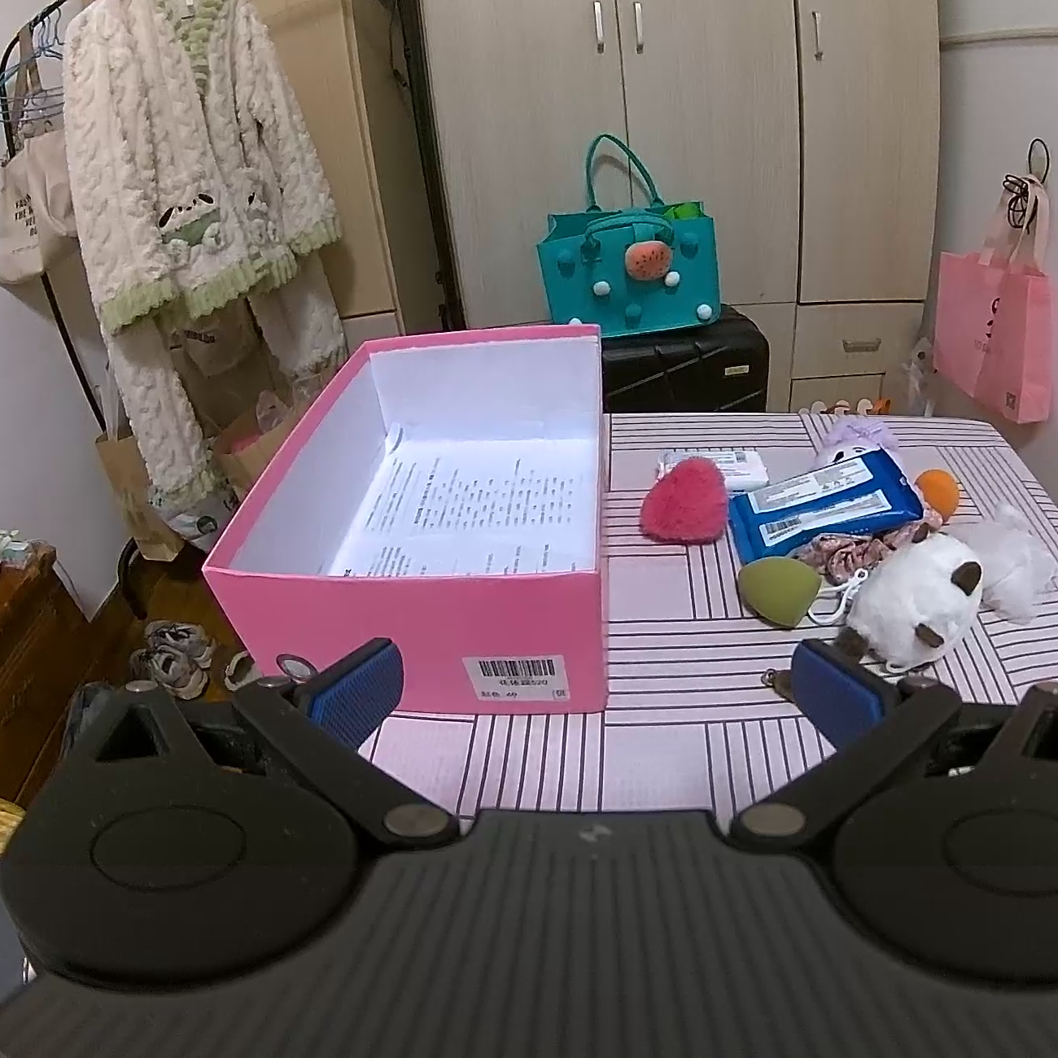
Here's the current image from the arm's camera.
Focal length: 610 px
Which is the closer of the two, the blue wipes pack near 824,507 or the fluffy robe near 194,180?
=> the blue wipes pack
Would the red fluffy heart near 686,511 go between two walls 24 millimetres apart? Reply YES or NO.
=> NO
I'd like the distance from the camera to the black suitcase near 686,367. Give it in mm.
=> approx. 1010 millimetres
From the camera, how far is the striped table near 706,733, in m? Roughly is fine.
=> approx. 0.29 metres
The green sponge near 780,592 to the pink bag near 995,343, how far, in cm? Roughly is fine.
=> approx. 86 centimetres
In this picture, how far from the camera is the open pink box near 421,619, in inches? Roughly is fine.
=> approx. 10 inches
